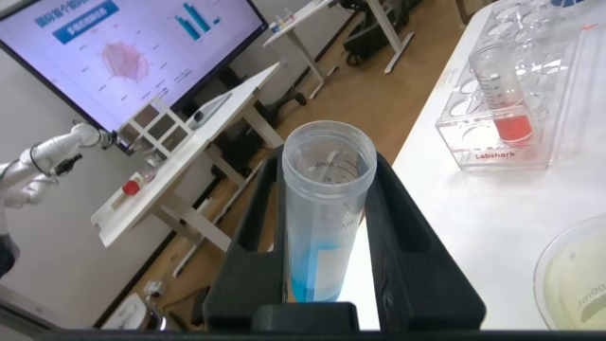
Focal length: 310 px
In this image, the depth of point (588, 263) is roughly 0.13 meters.
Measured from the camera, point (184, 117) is 2.80 meters away.
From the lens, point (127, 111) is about 2.40 meters away.
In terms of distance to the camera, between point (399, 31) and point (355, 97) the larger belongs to point (399, 31).
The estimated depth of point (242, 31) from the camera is 2.99 meters.
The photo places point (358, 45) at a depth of 2.84 meters.
